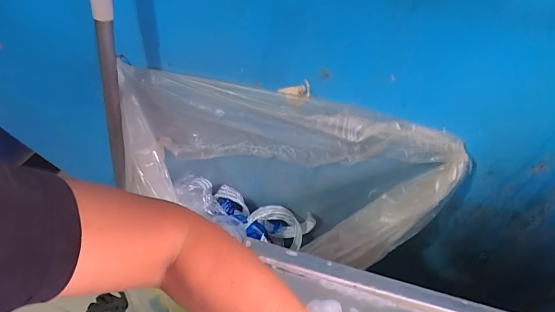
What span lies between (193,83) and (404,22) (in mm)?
358

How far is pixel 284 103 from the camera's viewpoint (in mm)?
594

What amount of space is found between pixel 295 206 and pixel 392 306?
322 mm

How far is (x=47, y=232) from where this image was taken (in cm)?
21.1

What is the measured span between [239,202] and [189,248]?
50.2 cm

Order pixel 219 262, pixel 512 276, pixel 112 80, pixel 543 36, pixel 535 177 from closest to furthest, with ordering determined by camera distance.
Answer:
pixel 219 262, pixel 543 36, pixel 535 177, pixel 112 80, pixel 512 276

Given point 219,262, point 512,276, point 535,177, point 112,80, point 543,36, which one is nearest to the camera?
point 219,262

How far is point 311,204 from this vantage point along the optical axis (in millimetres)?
749

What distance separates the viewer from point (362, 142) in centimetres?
57.1

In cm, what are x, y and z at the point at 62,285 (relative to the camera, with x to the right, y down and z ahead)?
(-13.6, 8.2, 22.1)

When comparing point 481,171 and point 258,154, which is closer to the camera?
point 481,171

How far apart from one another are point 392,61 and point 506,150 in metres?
0.229

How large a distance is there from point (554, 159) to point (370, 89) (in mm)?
284

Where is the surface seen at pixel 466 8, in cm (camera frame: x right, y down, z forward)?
(23.4, -18.4, 43.2)

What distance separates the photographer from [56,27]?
2.248 feet

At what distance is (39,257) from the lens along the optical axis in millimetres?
207

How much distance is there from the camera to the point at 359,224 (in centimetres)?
61.6

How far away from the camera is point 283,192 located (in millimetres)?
757

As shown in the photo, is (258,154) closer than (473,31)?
No

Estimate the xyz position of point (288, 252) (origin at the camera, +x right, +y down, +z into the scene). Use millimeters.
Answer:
(17, 150, 538)

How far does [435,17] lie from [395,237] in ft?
1.147

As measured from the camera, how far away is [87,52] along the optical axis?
0.657 meters

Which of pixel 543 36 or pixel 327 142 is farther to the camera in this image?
pixel 327 142
